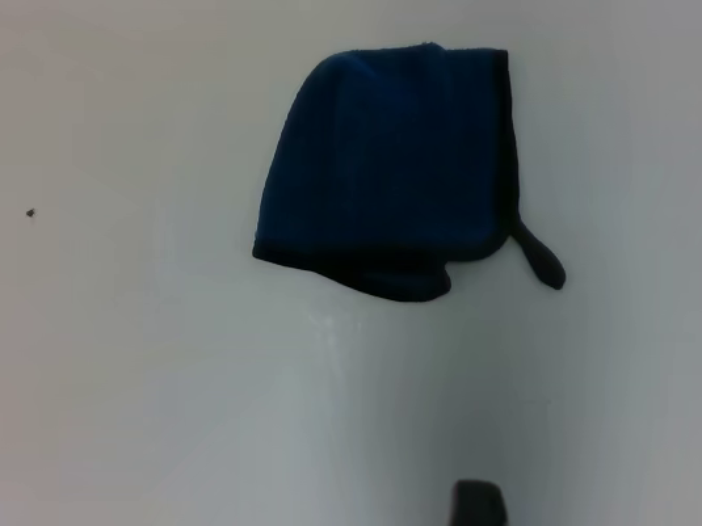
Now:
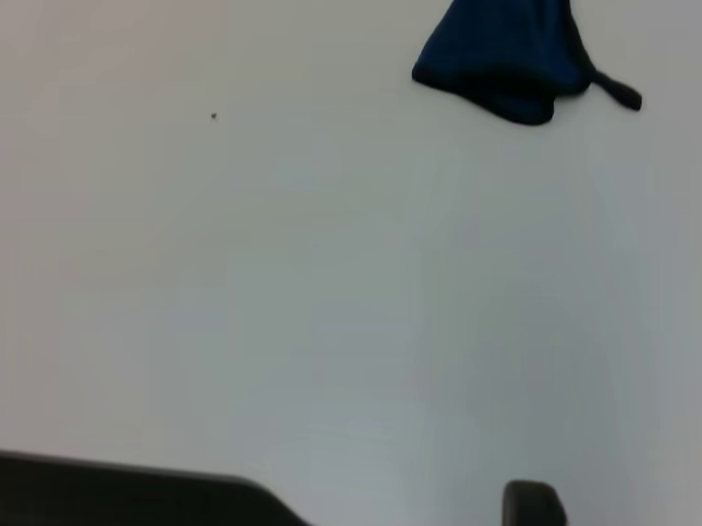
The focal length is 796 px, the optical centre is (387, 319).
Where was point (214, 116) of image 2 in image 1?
[31, 214]
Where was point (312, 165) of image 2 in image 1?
[172, 288]
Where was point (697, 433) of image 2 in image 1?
out of view
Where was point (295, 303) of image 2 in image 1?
[162, 487]
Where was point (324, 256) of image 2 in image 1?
[195, 420]
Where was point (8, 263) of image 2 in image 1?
out of view
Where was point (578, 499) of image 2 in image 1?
out of view
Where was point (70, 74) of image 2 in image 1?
out of view
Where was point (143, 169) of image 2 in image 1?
out of view
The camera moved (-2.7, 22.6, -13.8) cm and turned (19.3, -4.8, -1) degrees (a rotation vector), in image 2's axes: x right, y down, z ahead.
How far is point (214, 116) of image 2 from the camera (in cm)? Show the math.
Same point in image 1: (31, 214)
Lens distortion: small
Without the rotation = (31, 214) rotated by (-19.3, 4.8, 1) degrees = (105, 479)
Parallax in y = 479 − 116 = 363 px
Pixels from centre = 479 − 319 = 160 px
Depth = (focal length × move down − pixels from centre × move ahead) / parallax = (796 × 22.6 − 160 × (-13.8)) / 363 = (17989.6 − (-2208)) / 363 = 20197.6 / 363 = 55.6 cm
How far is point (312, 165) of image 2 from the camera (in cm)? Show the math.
Same point in image 1: (172, 288)
Lens distortion: small
Without the rotation = (172, 288) rotated by (-19.3, 4.8, 1) degrees = (233, 558)
Parallax in y = 558 − 165 = 393 px
Pixels from centre = 558 − 319 = 239 px
Depth = (focal length × move down − pixels from centre × move ahead) / parallax = (796 × 22.6 − 239 × (-13.8)) / 393 = (17989.6 − (-3298.2)) / 393 = 21287.8 / 393 = 54.2 cm
